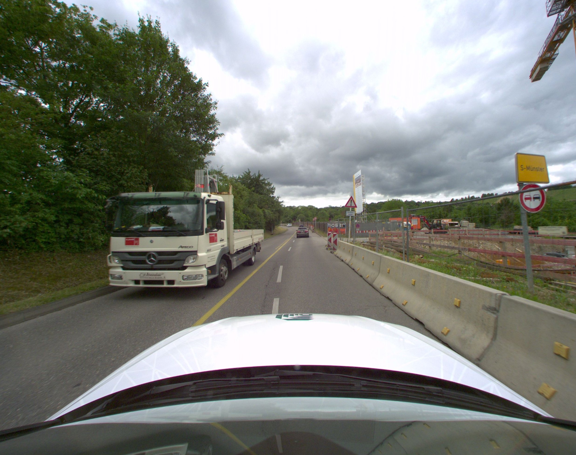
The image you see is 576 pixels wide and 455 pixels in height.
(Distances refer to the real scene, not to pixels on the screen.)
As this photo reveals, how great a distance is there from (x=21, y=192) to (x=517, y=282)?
13.1m

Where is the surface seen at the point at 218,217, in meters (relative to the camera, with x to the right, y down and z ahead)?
(-2.07, -0.29, 6.71)

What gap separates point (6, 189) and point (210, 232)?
18.7 feet

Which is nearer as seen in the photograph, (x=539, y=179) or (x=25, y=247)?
(x=539, y=179)

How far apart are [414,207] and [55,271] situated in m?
9.53

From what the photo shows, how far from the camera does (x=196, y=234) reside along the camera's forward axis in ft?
17.9

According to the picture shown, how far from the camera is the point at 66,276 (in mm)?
6360

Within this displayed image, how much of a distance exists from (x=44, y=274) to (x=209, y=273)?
4535mm

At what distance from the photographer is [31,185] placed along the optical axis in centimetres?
665

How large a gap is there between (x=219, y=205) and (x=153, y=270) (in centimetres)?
222

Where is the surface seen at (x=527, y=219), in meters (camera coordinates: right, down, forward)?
(66.79, -2.10, 62.17)

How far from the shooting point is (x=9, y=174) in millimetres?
6048

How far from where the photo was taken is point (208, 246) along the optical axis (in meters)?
5.51

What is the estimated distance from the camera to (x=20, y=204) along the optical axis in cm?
642

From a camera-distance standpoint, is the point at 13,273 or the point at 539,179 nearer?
the point at 539,179

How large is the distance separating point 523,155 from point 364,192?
26.0 meters

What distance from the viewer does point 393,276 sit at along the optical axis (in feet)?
16.5

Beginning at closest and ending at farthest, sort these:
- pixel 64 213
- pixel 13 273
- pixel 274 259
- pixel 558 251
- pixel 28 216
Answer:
pixel 13 273, pixel 28 216, pixel 64 213, pixel 274 259, pixel 558 251

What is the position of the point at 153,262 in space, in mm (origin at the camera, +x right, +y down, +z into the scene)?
(-3230, 827, 5447)

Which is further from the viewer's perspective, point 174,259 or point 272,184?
point 272,184

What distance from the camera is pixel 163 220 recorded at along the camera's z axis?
22.2 feet

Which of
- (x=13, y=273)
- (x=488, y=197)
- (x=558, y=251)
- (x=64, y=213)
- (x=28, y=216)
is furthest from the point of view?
(x=558, y=251)

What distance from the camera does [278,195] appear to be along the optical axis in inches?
2100
